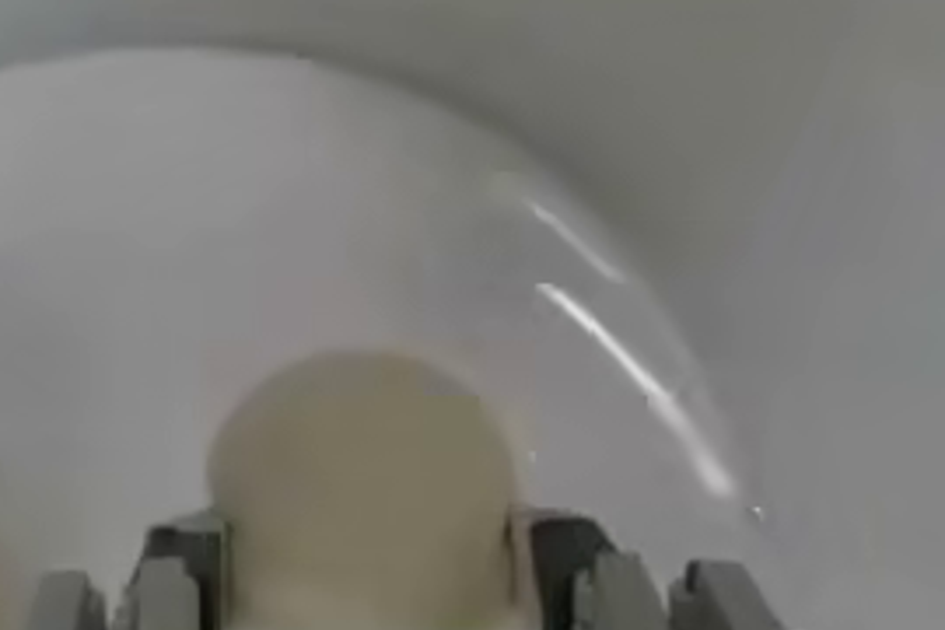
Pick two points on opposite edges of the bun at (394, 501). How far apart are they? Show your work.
Physical size ≈ 5.4 cm
Opposite edges: (226, 523), (515, 486)
Size in pixels = √((515 − 226)² + (523 − 486)²) = 291 px
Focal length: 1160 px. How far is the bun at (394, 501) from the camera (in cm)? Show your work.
Distance = focal length × physical size ÷ size in pixels = 1160 × 5.4 ÷ 291 = 21.5 cm
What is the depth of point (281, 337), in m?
0.291
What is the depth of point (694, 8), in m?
0.320
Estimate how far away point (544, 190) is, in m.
0.290
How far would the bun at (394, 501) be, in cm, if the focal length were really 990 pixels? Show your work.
Distance = focal length × physical size ÷ size in pixels = 990 × 5.4 ÷ 291 = 18.4 cm
